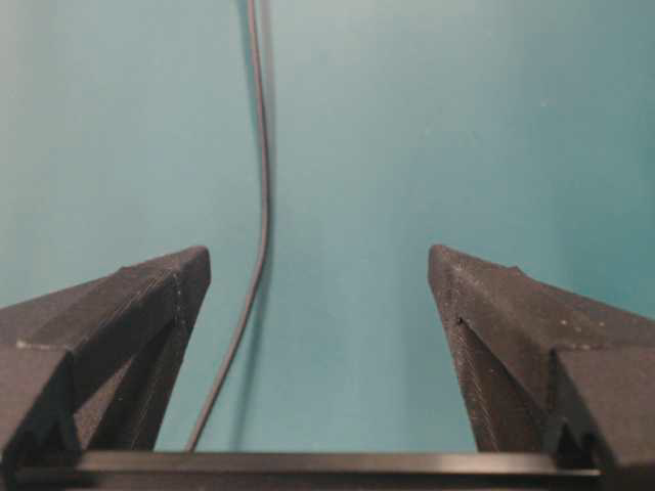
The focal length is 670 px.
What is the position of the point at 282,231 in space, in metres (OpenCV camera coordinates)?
(-0.017, -0.010, 0.287)

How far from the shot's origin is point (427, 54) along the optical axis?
33.2cm

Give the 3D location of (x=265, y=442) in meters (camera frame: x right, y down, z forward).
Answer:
(-0.023, 0.074, 0.262)

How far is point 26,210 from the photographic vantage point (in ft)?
0.87

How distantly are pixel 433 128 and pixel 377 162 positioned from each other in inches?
1.40

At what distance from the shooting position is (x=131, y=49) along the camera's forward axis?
29.9cm

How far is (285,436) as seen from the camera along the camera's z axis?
0.865ft

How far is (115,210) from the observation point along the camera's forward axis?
0.27 metres

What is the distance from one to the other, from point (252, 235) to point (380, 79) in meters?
0.10

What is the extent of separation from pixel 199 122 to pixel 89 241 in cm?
7.1

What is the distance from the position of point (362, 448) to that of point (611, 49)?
24.8 centimetres

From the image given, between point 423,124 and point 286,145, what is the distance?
6.9 centimetres

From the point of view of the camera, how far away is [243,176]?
11.44 inches

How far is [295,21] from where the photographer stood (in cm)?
32.2

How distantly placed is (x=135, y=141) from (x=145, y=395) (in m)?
0.19

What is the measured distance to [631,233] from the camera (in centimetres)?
32.3

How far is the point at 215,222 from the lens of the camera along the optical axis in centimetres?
28.1

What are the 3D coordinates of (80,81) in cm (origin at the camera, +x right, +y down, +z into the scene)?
(-10.5, -7.5, 28.9)
